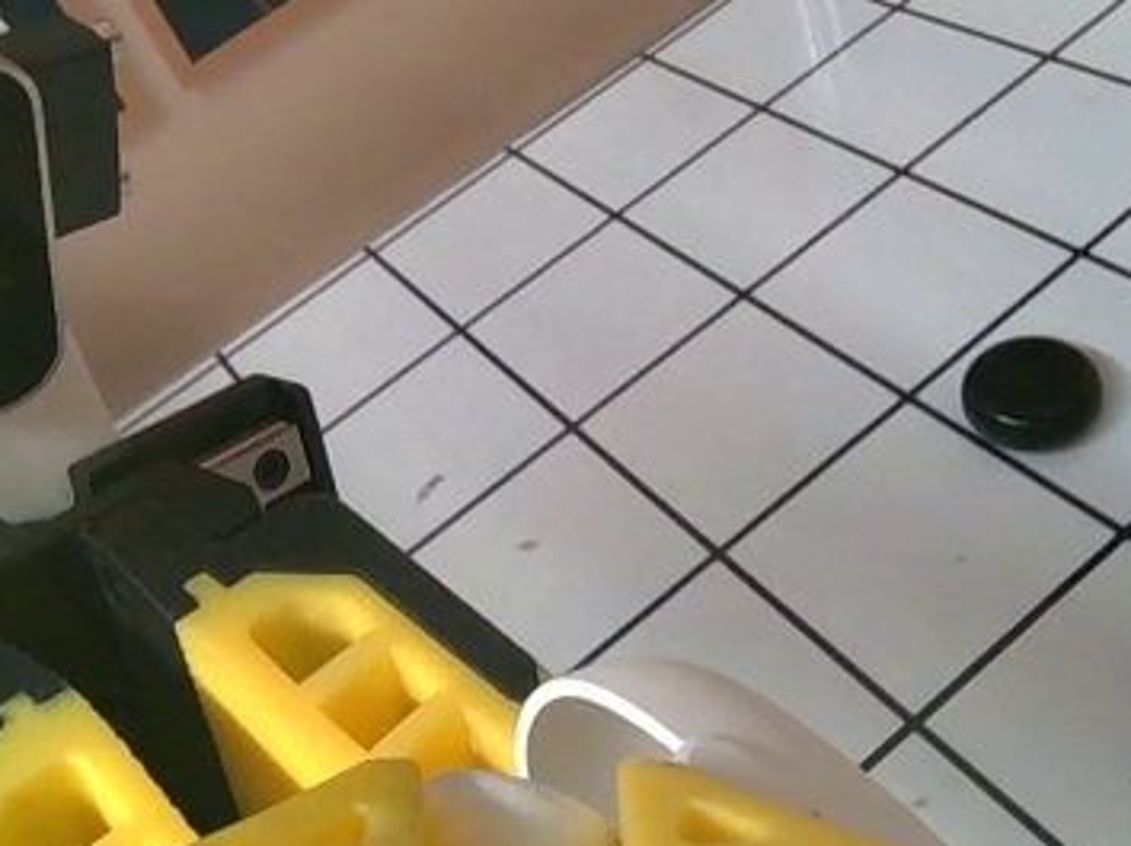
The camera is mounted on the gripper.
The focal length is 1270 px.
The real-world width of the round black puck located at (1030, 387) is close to 0.047 m.
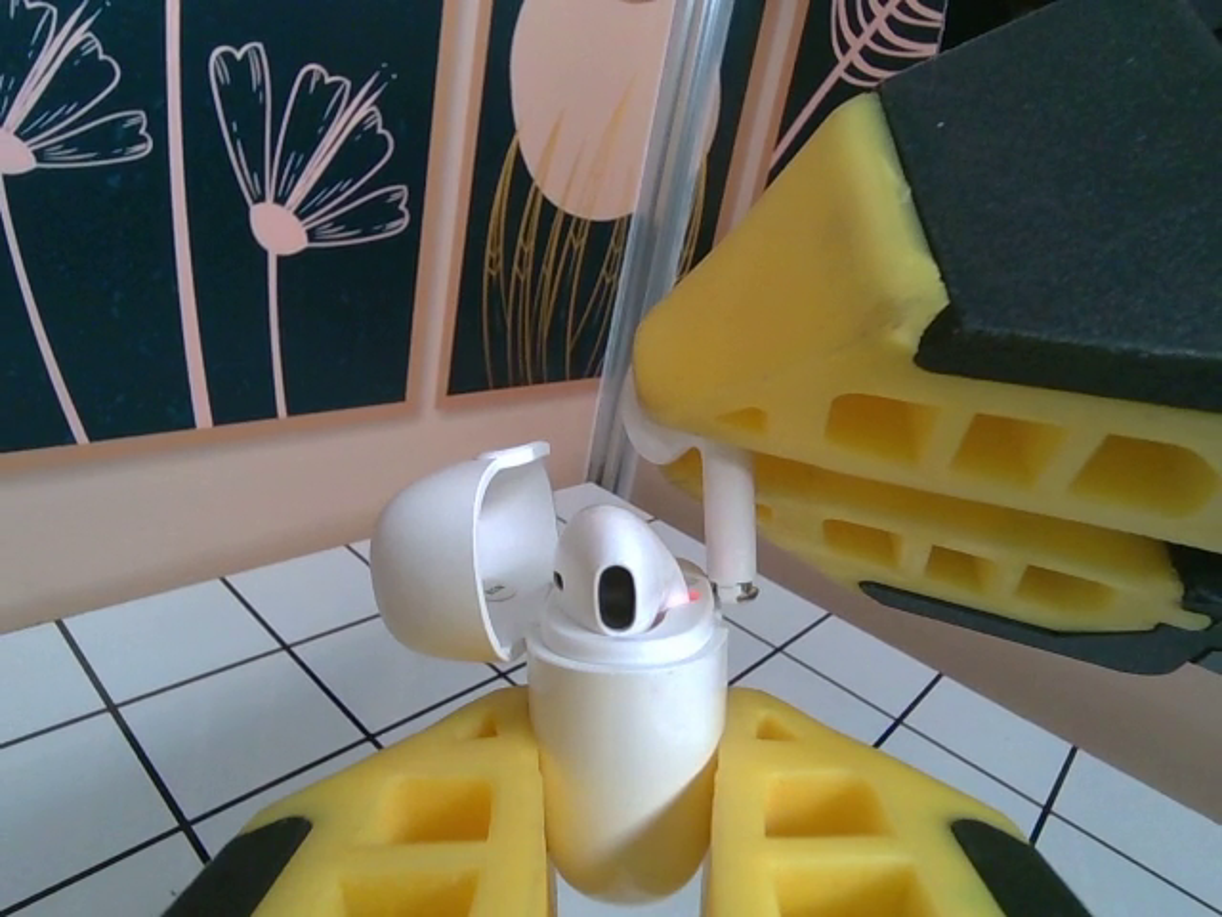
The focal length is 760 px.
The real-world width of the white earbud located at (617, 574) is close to 0.012 m.
